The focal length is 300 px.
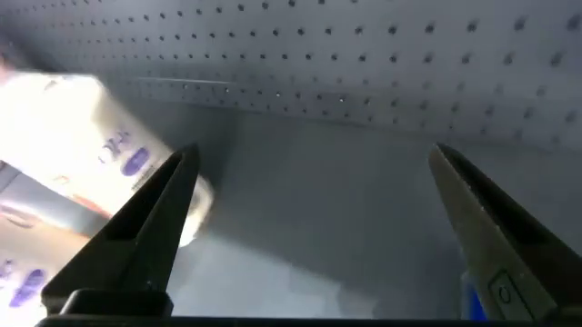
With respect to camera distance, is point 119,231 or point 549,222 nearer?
point 119,231

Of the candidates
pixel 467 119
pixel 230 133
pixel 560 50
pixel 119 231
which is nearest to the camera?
pixel 119 231

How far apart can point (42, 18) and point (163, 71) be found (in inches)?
7.57

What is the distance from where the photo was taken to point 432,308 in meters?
0.212

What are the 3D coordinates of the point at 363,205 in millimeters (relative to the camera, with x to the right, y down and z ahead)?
(67, 39, 272)

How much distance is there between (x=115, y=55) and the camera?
0.417m

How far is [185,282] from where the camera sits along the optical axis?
280mm

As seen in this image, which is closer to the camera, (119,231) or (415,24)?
(119,231)

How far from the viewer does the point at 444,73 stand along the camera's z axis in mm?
248

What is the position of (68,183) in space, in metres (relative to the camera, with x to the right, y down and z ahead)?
(-0.176, 0.016, 0.235)

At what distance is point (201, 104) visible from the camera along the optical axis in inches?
16.52

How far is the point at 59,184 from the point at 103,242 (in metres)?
0.212

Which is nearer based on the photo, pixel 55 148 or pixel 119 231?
pixel 119 231

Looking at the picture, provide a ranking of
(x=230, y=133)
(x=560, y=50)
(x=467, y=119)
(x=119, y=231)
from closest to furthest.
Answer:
1. (x=119, y=231)
2. (x=560, y=50)
3. (x=467, y=119)
4. (x=230, y=133)

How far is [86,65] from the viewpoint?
18.21 inches

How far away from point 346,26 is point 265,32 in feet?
0.271

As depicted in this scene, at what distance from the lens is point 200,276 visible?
0.920 feet

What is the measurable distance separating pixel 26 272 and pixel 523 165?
38.0 cm

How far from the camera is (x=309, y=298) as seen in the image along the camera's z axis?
0.786ft

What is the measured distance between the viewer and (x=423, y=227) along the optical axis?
0.805ft

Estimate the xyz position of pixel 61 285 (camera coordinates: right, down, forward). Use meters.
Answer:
(-0.051, 0.027, 0.066)

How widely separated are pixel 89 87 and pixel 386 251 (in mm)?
262

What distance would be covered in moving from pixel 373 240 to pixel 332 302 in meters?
0.060
